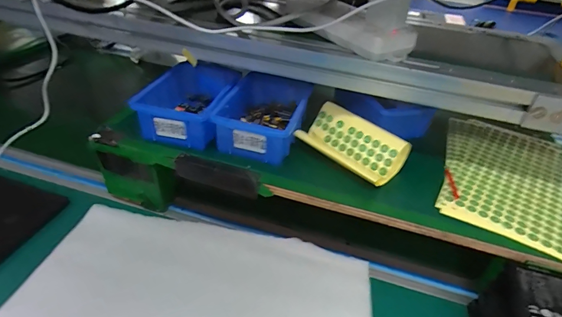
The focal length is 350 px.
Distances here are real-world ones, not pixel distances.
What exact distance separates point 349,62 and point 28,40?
0.859m

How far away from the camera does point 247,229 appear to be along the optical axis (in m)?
0.481

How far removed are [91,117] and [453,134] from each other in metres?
0.620

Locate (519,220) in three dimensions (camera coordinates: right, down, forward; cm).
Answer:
(25.4, 6.6, 37.3)

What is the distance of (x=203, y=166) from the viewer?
41.0 cm

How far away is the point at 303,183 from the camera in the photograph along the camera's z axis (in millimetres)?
407

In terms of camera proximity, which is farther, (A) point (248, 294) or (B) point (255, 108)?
(B) point (255, 108)

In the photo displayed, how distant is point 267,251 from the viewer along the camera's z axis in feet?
1.462

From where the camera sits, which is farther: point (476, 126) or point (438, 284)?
point (476, 126)

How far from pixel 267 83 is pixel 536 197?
36.8cm

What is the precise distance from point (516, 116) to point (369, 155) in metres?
0.172

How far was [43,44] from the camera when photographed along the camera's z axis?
857 millimetres

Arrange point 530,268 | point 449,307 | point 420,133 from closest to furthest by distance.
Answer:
point 530,268 → point 449,307 → point 420,133

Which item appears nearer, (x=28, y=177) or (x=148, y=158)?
(x=148, y=158)

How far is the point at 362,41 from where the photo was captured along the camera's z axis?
0.413m

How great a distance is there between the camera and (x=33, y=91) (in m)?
0.783

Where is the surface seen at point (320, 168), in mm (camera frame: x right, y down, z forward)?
(47, 12, 417)

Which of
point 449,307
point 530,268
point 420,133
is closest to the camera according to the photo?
point 530,268

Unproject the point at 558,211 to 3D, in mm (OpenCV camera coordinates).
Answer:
(309, 59, 391)

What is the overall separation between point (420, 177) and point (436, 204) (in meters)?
0.048

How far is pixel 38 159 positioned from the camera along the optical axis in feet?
1.898

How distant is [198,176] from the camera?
41.9 centimetres

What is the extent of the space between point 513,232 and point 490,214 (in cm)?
2.7
